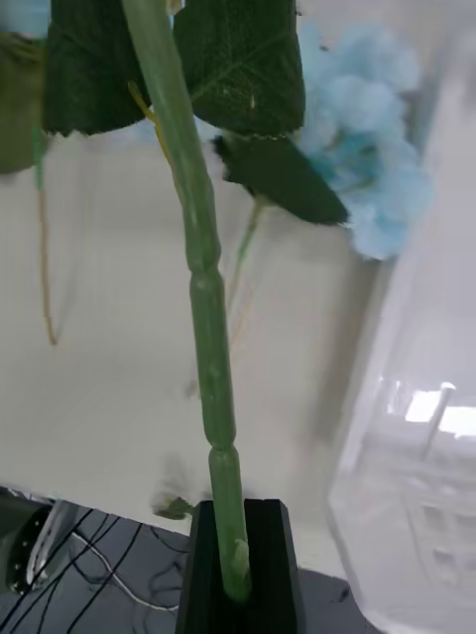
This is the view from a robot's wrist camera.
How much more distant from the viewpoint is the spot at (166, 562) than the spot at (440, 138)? By about 1.413 m.
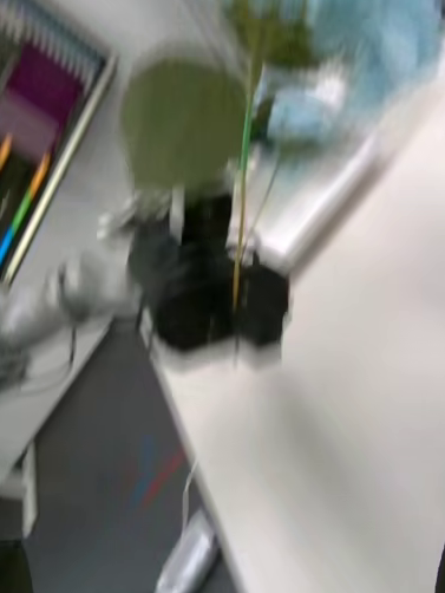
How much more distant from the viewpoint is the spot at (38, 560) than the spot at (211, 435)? By about 1.697 m.
